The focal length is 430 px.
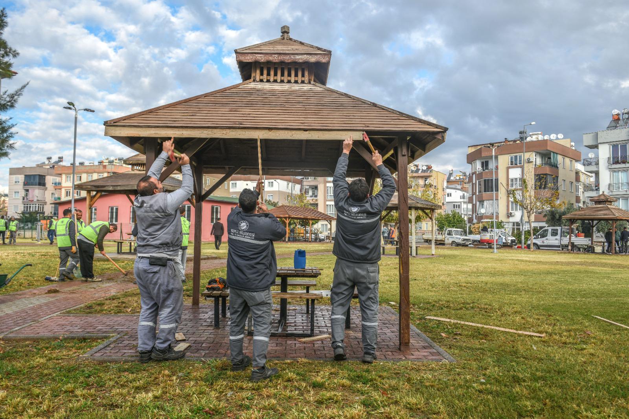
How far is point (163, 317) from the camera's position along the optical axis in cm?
498

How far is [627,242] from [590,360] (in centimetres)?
3185

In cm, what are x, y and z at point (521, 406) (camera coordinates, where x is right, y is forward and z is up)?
(187, 388, -178)

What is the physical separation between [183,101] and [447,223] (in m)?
62.2

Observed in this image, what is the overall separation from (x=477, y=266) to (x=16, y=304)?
16.1 m

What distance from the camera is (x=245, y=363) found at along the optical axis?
4.79 meters

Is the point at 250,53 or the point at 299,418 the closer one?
the point at 299,418

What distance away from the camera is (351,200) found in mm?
5266

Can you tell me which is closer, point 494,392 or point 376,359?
point 494,392

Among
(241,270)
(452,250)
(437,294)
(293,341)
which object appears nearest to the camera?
(241,270)

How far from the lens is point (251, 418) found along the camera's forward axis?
360 centimetres

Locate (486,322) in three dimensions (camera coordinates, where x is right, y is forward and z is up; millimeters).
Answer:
(2991, 7461, -1971)

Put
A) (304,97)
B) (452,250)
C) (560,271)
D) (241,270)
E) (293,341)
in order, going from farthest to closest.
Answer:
(452,250) > (560,271) > (304,97) > (293,341) > (241,270)

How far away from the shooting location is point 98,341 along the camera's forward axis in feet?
19.3

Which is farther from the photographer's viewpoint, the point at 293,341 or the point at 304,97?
the point at 304,97

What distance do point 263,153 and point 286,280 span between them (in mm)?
2860

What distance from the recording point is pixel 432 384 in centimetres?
439

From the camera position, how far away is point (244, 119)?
20.4 feet

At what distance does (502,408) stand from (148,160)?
206 inches

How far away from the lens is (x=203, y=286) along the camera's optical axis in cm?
1105

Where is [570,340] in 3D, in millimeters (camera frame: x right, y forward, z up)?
(3737, 6285, -1919)

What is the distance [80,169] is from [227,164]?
8108 centimetres

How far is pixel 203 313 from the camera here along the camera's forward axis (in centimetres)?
771
